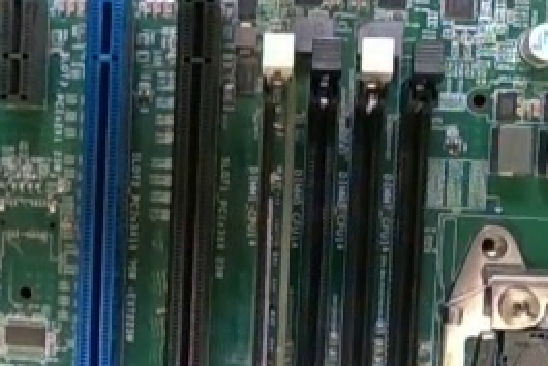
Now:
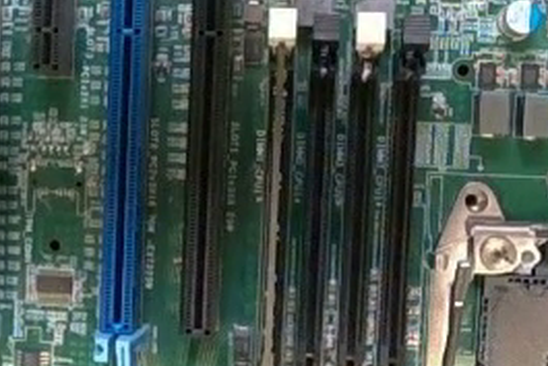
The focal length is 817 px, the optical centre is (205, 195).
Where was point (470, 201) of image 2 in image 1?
[487, 247]
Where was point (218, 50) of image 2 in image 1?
[206, 78]
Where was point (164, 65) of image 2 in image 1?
[146, 94]
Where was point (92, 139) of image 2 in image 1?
[66, 176]
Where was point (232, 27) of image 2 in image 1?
[222, 53]
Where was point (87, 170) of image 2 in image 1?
[62, 210]
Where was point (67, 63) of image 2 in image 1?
[38, 91]
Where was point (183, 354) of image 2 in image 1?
out of view
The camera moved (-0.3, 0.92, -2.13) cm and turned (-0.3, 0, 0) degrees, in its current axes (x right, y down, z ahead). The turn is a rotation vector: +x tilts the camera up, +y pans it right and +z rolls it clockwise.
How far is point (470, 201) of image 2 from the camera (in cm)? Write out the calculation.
Match in image 1: (487, 247)
Lens distortion: small
Corrected for the turn = (487, 247) rotated by (0.3, 0, 0) degrees = (487, 243)
Shift in y = 243 - 201 = 42 px
Pixels from centre = 243 - 195 = 48 px
Depth = (focal length * move down - pixels from centre * move ahead) / shift = (817 * 0.92 - 48 * (-2.13)) / 42 = (751.64 - (-102.24)) / 42 = 853.88 / 42 = 20.3 cm
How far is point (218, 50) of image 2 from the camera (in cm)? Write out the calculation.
Match in image 1: (206, 78)
Lens distortion: small
Corrected for the turn = (206, 78) rotated by (0.3, 0, 0) degrees = (206, 74)
Shift in y = 74 - 50 = 24 px
Pixels from centre = 74 - 195 = -121 px
Depth = (focal length * move down - pixels from centre * move ahead) / shift = (817 * 0.92 - (-121) * (-2.13)) / 24 = (751.64 - 257.73) / 24 = 493.91 / 24 = 20.6 cm
